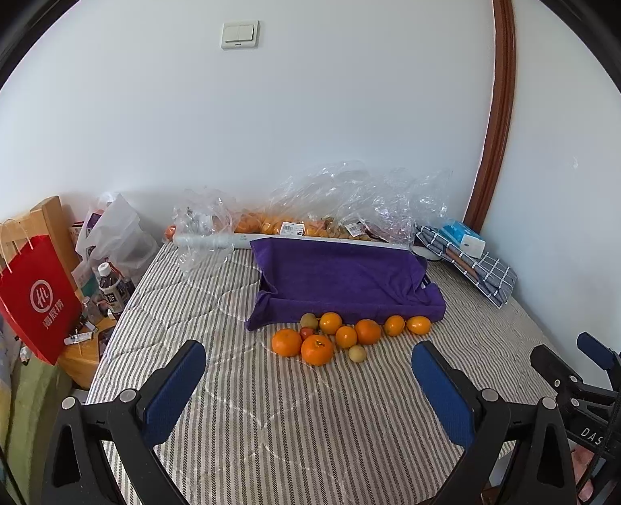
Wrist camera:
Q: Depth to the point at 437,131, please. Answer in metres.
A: 0.609 m
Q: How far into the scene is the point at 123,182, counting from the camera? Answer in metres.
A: 0.562 m
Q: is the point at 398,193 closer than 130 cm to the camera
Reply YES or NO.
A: YES
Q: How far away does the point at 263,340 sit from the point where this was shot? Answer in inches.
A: 13.2 in
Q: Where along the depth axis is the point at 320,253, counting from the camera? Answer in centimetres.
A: 53.8 cm
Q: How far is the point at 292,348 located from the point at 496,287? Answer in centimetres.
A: 48.7 cm
